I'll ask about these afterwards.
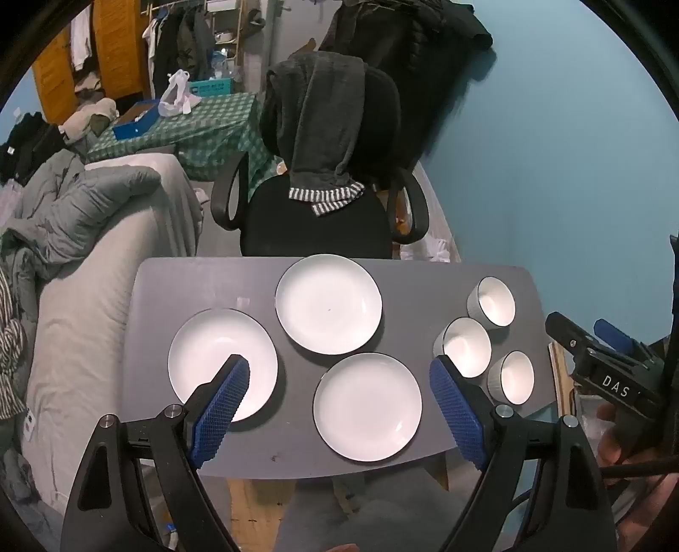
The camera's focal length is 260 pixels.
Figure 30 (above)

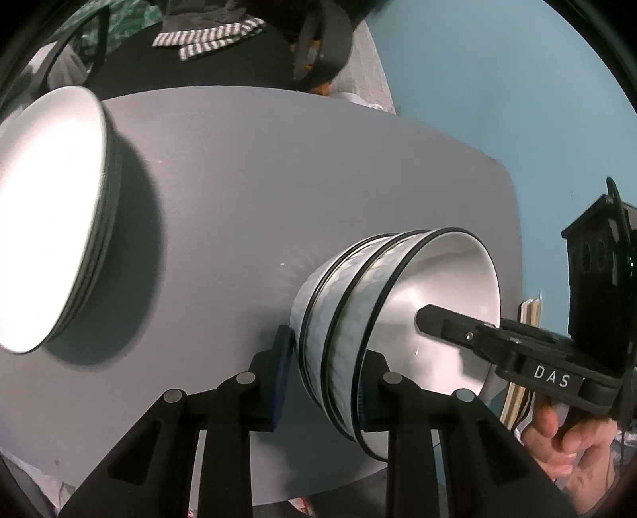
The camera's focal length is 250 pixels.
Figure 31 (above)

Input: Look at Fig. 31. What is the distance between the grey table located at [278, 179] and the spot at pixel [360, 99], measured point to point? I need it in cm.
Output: 55.5
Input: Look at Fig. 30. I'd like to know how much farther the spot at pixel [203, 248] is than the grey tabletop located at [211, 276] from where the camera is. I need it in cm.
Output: 74.2
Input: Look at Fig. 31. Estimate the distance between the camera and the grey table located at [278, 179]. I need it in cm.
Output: 15.4
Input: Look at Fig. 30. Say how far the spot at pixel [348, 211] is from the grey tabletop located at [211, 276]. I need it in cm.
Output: 50.1
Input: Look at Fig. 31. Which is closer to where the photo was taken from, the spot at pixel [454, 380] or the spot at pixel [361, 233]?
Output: spot at pixel [454, 380]
